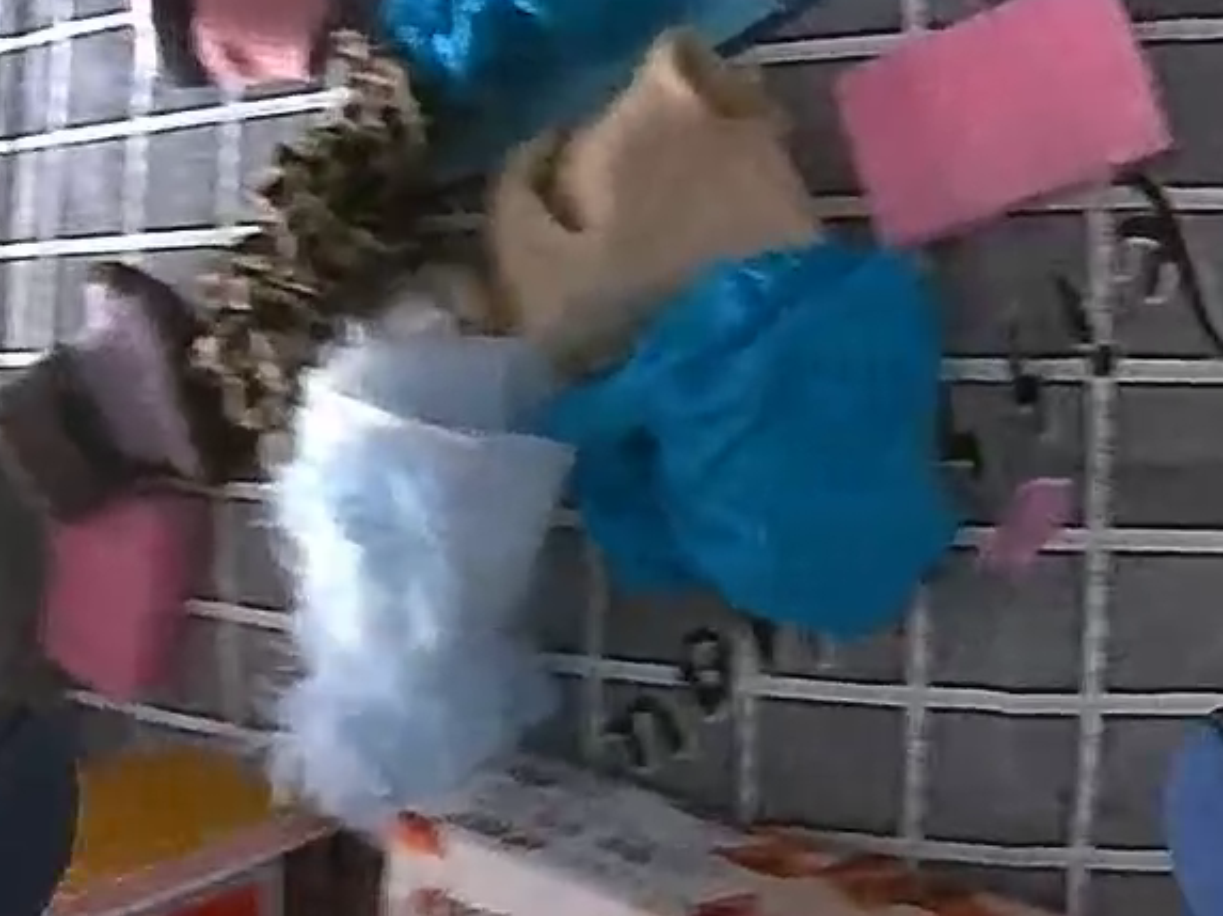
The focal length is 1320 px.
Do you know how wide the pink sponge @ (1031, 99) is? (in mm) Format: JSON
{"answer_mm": 42}
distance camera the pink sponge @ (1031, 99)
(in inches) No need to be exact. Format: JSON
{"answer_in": 11}
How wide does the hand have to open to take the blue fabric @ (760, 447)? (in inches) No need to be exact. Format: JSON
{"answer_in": 3}
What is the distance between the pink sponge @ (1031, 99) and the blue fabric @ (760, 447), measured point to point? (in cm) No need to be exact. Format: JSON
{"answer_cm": 10}
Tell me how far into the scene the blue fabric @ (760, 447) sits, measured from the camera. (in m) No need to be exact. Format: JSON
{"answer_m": 0.26}
